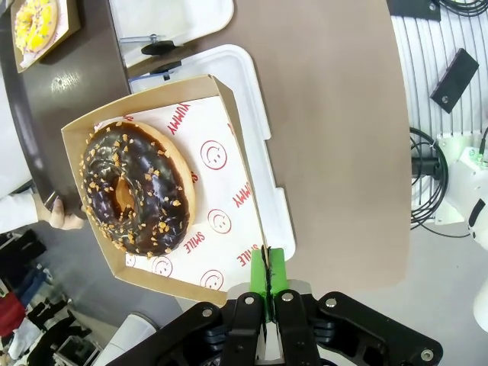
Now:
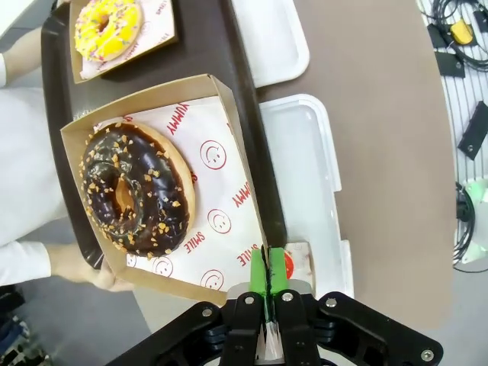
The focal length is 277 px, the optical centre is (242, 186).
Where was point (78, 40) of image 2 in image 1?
[16, 38]
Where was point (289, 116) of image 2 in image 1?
[218, 67]
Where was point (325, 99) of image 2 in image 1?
[254, 47]
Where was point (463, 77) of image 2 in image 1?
[439, 21]
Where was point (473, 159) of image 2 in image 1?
[449, 112]
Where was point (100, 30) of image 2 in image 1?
[29, 30]
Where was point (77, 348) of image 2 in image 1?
[95, 289]
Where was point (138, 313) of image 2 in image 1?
hidden
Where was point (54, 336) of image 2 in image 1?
[74, 280]
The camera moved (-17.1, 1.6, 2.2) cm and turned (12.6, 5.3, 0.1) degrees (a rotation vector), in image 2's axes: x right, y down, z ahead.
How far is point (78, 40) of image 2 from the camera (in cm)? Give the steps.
Same point in image 1: (16, 38)
Lens distortion: too large to triangulate
Estimated depth ~ 26.2 cm
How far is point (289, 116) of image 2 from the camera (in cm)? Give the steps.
Same point in image 1: (218, 67)
Lens distortion: too large to triangulate
Estimated depth ~ 47.6 cm
